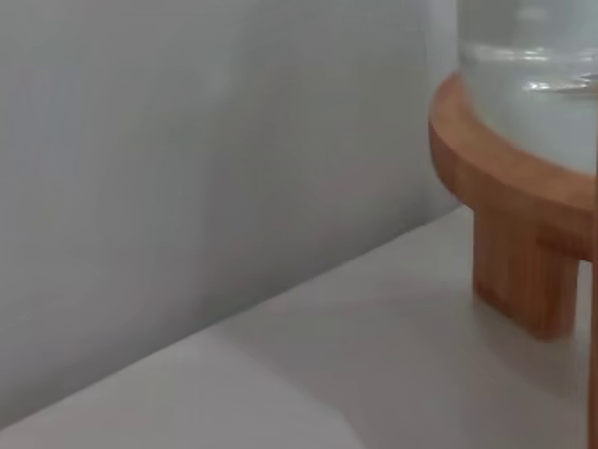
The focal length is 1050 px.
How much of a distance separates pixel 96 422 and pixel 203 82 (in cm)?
11.2

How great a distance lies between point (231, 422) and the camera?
0.32 meters

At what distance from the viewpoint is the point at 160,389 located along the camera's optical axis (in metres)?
0.34

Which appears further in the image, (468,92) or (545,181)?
(468,92)

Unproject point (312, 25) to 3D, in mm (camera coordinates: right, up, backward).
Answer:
(5, 71, -371)

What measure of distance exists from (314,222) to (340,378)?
82 mm

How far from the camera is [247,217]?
38.0 centimetres

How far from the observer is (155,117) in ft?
1.11

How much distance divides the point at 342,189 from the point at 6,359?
142 mm

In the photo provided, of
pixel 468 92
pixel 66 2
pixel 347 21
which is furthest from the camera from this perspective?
pixel 347 21

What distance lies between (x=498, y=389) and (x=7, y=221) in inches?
6.19

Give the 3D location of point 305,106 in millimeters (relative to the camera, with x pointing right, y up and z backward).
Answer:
(2, 43, -382)

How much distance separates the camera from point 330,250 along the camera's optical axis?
0.41 m

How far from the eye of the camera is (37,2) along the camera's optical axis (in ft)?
0.98

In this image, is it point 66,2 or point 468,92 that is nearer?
point 468,92

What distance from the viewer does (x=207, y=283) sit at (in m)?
0.38

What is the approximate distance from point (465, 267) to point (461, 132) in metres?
0.15

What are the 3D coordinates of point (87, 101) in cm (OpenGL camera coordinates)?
(-6.4, 3.8, -32.1)

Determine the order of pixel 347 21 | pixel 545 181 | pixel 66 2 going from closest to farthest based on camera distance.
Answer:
1. pixel 545 181
2. pixel 66 2
3. pixel 347 21

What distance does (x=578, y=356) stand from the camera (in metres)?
0.34

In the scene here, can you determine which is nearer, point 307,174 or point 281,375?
point 281,375

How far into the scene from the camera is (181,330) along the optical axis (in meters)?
0.38
